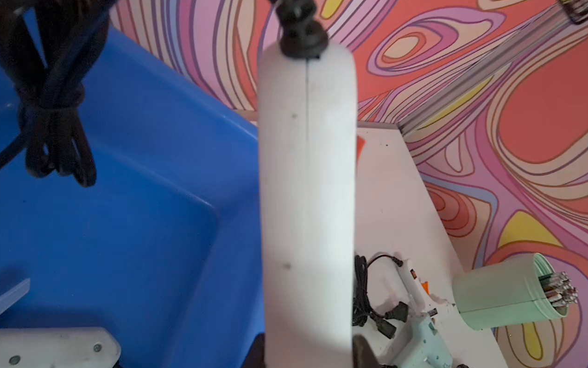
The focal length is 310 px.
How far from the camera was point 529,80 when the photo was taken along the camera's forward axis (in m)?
0.620

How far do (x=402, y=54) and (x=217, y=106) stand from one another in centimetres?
40.2

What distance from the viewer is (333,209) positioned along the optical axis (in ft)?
0.224

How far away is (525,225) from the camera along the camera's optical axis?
2.101ft

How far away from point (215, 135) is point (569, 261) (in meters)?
0.699

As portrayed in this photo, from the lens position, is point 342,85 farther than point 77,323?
No

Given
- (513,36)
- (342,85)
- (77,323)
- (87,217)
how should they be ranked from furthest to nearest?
(513,36) → (87,217) → (77,323) → (342,85)

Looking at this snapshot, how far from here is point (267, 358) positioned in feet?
0.245

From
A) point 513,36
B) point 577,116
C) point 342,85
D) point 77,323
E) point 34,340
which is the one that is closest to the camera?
point 342,85

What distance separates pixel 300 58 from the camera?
64 millimetres

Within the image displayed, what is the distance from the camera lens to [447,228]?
773 mm

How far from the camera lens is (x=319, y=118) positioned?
6.4 cm

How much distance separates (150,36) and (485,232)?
0.746 metres

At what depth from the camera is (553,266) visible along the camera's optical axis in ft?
1.993

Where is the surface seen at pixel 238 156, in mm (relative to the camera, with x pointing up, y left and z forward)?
(28, 59, 336)

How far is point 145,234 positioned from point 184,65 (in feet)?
0.673

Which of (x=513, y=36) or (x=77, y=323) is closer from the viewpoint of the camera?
(x=77, y=323)

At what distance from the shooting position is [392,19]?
46.7cm

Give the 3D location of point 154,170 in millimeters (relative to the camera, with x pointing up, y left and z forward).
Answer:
(15, 159, 366)

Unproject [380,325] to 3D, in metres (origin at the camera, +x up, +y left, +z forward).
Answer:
(-0.198, -0.130, 0.466)

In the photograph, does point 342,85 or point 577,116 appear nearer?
point 342,85

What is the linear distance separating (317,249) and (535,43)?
776mm

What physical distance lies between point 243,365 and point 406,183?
67.8 cm
